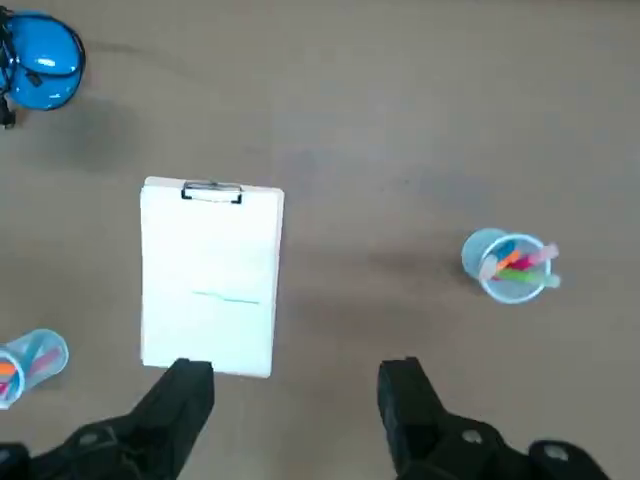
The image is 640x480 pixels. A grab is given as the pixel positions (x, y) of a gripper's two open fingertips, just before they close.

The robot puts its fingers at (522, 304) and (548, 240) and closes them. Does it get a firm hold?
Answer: Yes

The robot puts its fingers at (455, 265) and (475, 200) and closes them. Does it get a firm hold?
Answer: No

